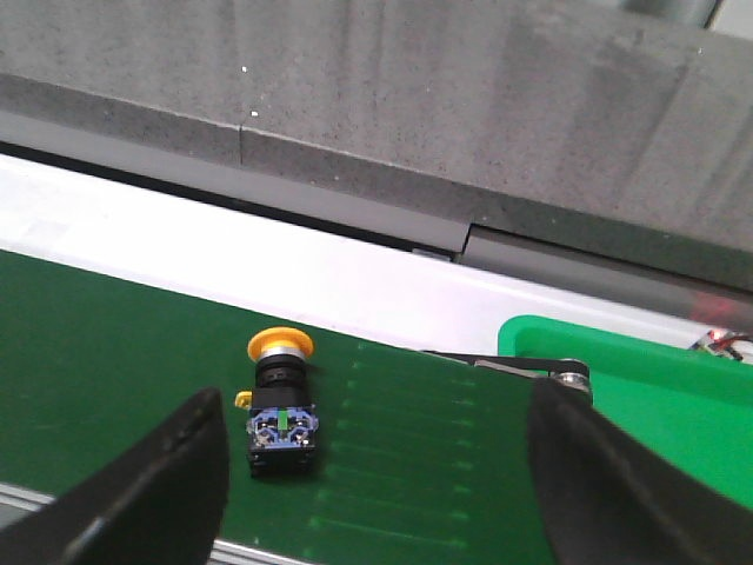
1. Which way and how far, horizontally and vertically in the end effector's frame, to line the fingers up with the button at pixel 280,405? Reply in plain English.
Move the gripper 52 mm left and 100 mm down.
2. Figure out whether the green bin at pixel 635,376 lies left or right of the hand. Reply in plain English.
I'm going with right.
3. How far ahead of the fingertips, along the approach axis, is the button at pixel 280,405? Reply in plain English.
157 mm or so.
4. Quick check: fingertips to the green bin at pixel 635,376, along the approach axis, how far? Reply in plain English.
323 mm or so.
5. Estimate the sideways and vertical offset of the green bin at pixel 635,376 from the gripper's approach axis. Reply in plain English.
You'd move 212 mm right and 181 mm down.
